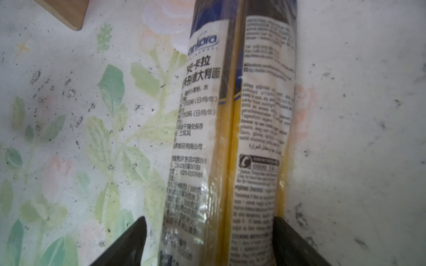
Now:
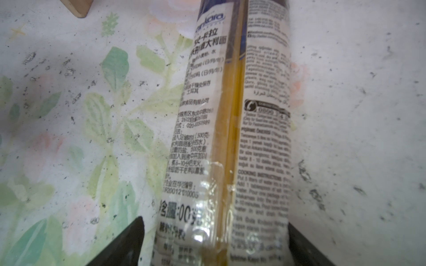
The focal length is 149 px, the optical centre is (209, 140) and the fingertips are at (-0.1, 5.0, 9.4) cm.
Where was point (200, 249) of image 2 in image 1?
out of view
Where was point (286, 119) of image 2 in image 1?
[277, 171]
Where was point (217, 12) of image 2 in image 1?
[209, 33]
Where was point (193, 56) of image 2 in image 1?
[185, 87]
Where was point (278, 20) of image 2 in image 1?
[278, 47]
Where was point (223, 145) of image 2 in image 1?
[216, 209]
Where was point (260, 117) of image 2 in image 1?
[254, 174]
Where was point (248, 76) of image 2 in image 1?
[244, 125]
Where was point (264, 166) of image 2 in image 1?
[255, 227]
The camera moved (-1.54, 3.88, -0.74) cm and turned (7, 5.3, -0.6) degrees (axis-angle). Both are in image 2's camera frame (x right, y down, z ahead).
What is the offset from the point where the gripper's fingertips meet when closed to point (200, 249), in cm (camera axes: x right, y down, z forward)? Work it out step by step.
Same point in image 1: out of view, so can't triangulate
Depth by eye ≈ 7.2 cm
Right of the camera ≈ -0.4 cm
Down from the camera ≈ 4.9 cm
Offset = (right, down, depth) − fingertips = (-0.4, 4.9, 7.2) − (-0.1, 5.0, 9.4) = (-0.3, -0.1, -2.2) cm
Is that point where the fingertips would close? maybe
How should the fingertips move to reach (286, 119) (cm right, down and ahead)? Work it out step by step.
Same point in image 1: (277, 171)
Lens distortion: small
Corrected for the turn = (277, 171) rotated by (-7, -5.3, 0.6) degrees = (262, 190)
Shift in y = 190 − 119 = 71 px
Pixels from centre = 190 − 140 = 50 px
Depth = (focal length × move down − pixels from centre × move ahead) ÷ shift = (149 × 3.88 − 50 × (-0.74)) ÷ 71 = (578.12 − (-37)) ÷ 71 = 615.12 ÷ 71 = 8.7 cm
Right of the camera = (x − centre x) × depth ÷ focal length = (286 − 209) × 8.7 ÷ 149 = 4.5 cm
Down from the camera = (y − centre y) × depth ÷ focal length = (119 − 140) × 8.7 ÷ 149 = -1.2 cm
Offset = (right, down, depth) − fingertips = (4.5, -1.2, 8.7) − (-0.1, 5.0, 9.4) = (4.6, -6.2, -0.7) cm
Is that point where the fingertips would close? no
